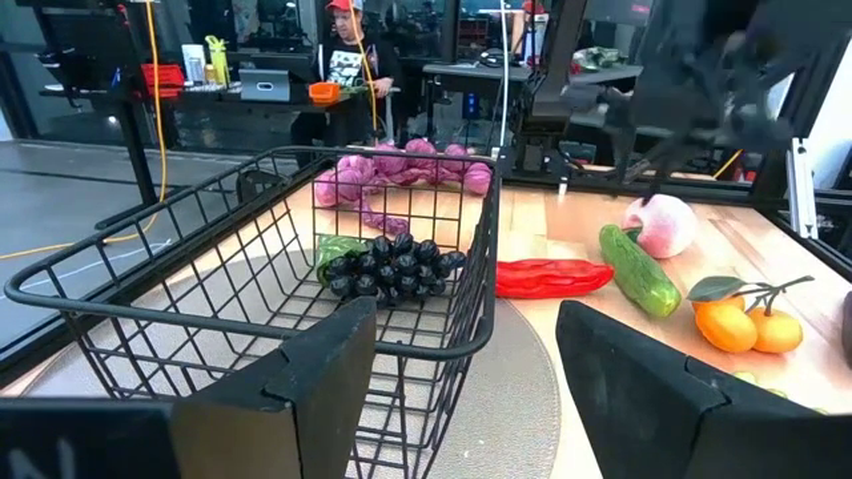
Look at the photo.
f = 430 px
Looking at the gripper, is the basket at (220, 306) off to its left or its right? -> left
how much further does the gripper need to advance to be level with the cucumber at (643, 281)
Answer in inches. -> around 11.4in
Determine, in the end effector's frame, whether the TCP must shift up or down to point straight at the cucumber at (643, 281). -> down
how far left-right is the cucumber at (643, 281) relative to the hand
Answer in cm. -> right: 20.1cm
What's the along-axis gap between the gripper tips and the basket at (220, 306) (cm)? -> around 25.3cm
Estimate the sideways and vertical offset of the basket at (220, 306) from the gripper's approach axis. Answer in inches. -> left: 8.0in / down: 5.3in
